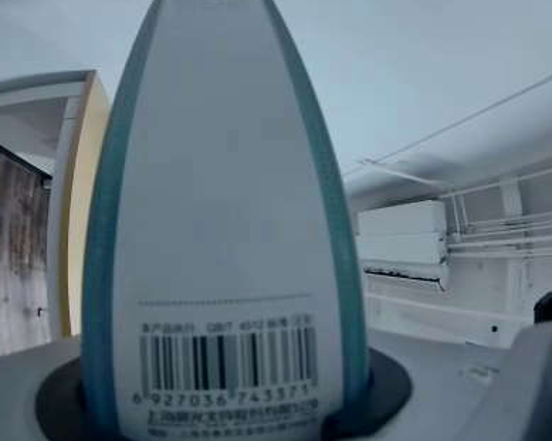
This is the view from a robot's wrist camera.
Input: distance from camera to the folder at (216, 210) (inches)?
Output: 2.6 inches.
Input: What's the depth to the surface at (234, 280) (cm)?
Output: 6.1 centimeters.
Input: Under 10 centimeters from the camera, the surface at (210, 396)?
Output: Yes.
